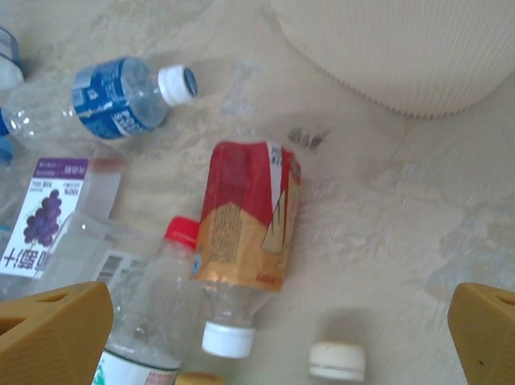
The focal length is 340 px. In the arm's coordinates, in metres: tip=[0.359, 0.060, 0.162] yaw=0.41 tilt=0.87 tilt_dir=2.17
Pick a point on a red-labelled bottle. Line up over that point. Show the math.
Red-labelled bottle: pixel (249, 224)
Where the gripper would land: (331, 307)
Offset right in the image ≈ -0.040 m
Offset up in the image ≈ 0.044 m
Image right, in the arm's axes = (cos(yaw), sin(yaw)) = (cos(0.41), sin(0.41)) = (0.917, 0.399)
Image up, in the arm's axes = (-sin(yaw), cos(yaw)) = (-0.399, 0.917)
Move = offset right × image right + offset up × image up = -0.040 × (0.917, 0.399) + 0.044 × (-0.399, 0.917) = (-0.054, 0.024) m
Goal = tip + move = (0.359, 0.060) + (-0.054, 0.024) = (0.305, 0.084) m
Distance to move = √((-0.054)² + 0.024²) = 0.059 m
Lined up before moving (within 0.02 m)? 0.059 ≥ 0.02, so no
